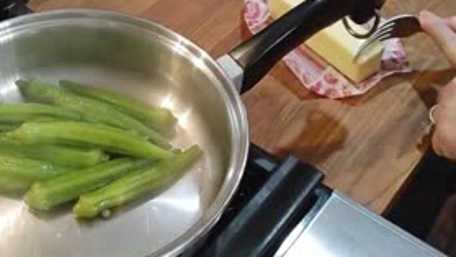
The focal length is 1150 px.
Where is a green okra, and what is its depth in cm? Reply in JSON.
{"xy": [90, 138], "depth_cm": 84.7}
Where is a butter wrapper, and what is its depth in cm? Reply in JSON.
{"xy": [317, 66], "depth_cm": 96.5}
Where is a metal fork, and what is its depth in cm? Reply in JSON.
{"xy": [391, 30], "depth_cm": 95.2}
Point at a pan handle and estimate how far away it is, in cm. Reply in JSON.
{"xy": [306, 25], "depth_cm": 87.1}
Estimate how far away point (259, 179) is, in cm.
83.8
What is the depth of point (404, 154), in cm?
90.2
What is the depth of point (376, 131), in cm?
91.9
